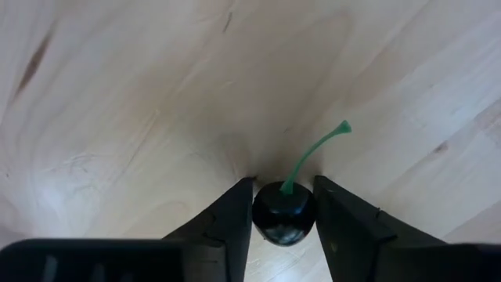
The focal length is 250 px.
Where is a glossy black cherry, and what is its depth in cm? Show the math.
Pixel: (284, 212)
Edges: (284, 193), (284, 245)
Apparent size = 245 − 193 = 52 px
Actual size ≈ 2.0 cm
Distance = focal length × actual size / apparent size = 250 × 2.0 / 52 = 9.6 cm
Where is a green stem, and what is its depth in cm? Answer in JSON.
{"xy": [343, 128], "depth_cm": 9.4}
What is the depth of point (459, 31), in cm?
7.9
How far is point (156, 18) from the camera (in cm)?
7.6
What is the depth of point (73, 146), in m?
0.097
